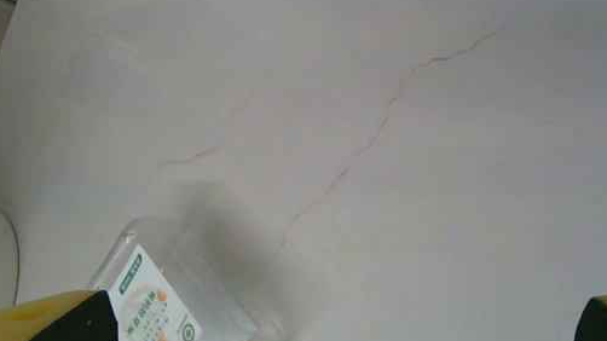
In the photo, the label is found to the left of the gripper.
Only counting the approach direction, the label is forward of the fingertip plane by 136 mm.
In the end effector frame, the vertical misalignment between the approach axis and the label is 159 mm down.
